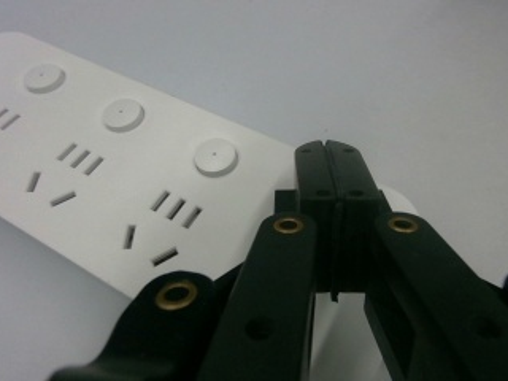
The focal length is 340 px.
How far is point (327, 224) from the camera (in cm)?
8.3
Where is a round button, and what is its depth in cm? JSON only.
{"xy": [216, 153], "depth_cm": 11.8}
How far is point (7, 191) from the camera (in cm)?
11.2
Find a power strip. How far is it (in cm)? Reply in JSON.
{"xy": [132, 178], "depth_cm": 11.5}
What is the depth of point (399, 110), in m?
0.169
